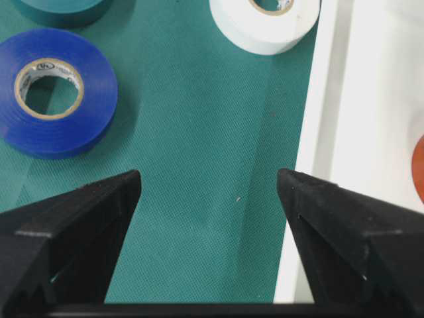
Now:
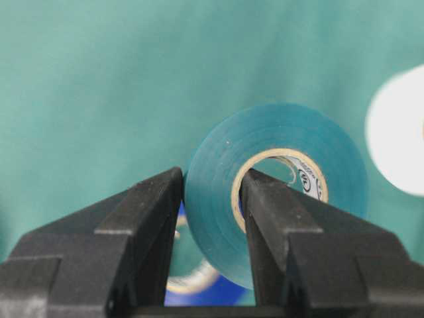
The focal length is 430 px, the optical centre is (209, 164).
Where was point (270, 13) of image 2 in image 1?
out of view
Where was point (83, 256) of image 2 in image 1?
on the gripper
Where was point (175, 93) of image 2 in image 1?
out of view
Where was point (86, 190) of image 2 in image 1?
out of view
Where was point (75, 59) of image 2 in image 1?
out of view
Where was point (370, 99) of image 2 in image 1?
out of view
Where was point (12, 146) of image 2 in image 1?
out of view
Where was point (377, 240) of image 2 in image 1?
on the gripper
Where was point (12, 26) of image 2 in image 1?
out of view
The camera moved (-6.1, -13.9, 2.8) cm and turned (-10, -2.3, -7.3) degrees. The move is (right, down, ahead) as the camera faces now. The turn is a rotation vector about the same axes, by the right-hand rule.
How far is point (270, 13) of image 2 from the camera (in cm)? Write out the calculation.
In image 1: out of view, so can't triangulate
Depth ~ 23.7 cm
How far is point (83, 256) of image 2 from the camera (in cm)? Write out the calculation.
In image 1: it moves with the camera, so can't triangulate
Depth ~ 8.0 cm
